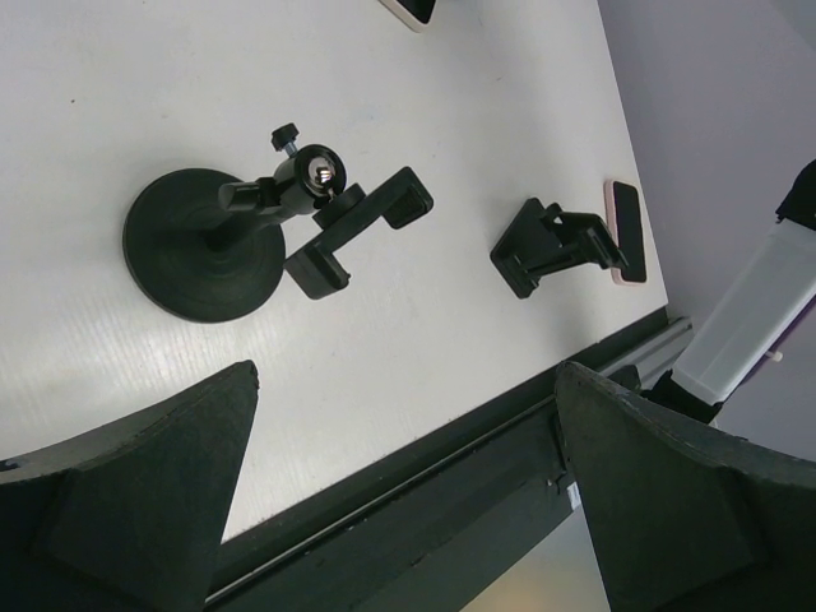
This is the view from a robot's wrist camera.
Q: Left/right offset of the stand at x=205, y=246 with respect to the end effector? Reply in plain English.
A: Measured left/right from the fingertips, the stand at x=205, y=246 sits 14.2 cm left.
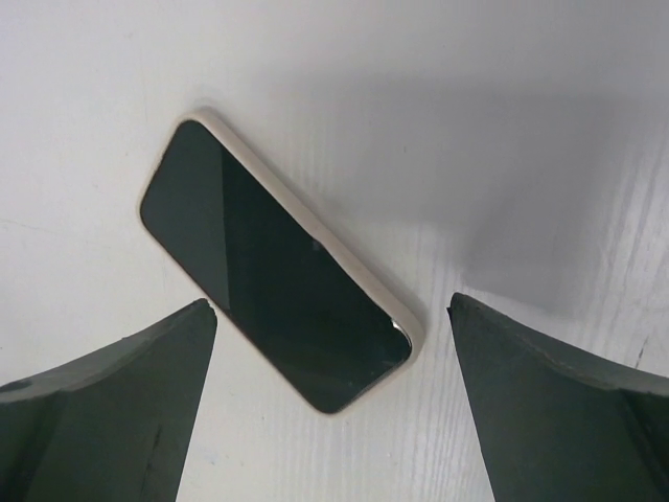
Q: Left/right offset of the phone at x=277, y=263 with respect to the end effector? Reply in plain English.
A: Measured left/right from the fingertips, the phone at x=277, y=263 sits 2.5 cm left.
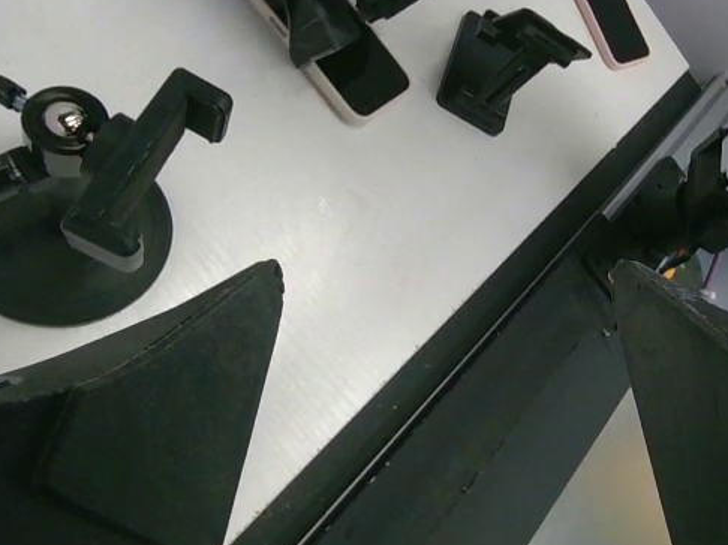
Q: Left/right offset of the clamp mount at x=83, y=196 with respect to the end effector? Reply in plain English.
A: Measured left/right from the fingertips, the clamp mount at x=83, y=196 sits 12.0 cm left.
